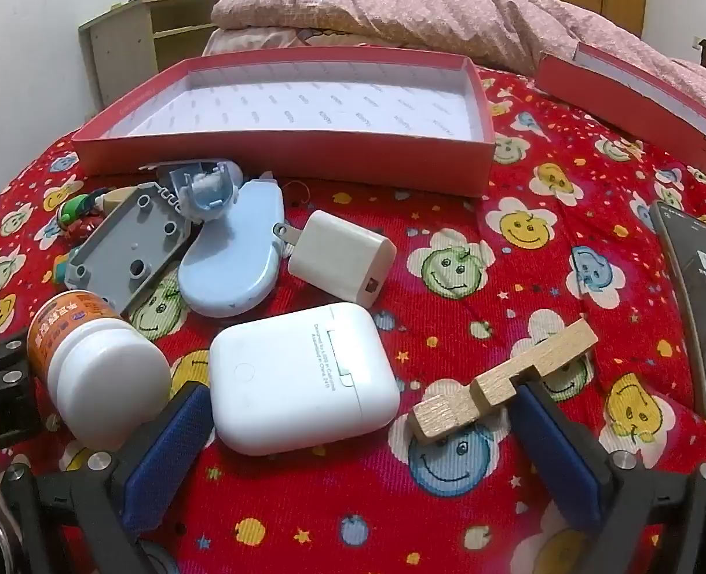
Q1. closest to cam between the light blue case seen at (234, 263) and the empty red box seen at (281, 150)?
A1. The light blue case.

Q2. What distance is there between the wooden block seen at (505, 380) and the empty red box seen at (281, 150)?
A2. Approximately 14.2 centimetres.

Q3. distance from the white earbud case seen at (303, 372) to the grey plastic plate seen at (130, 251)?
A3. Approximately 10.7 centimetres.

